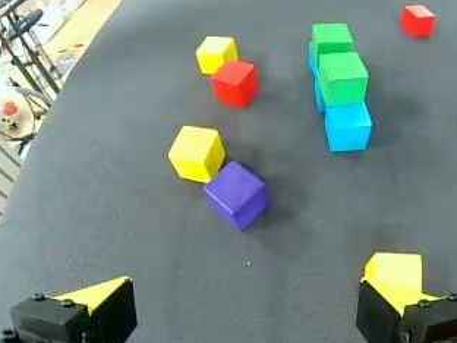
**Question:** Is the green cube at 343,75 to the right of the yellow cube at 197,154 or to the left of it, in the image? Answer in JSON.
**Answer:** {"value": "right"}

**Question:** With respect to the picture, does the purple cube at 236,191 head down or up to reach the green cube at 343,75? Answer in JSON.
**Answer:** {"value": "up"}

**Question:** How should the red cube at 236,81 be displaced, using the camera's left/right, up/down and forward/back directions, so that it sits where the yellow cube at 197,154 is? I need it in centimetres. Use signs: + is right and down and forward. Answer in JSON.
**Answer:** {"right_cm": -2.5, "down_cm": 6.6, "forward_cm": -4.0}

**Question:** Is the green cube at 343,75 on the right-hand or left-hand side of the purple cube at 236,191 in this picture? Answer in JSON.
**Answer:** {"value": "right"}

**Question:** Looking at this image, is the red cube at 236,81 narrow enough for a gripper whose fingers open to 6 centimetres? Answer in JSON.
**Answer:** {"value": true}

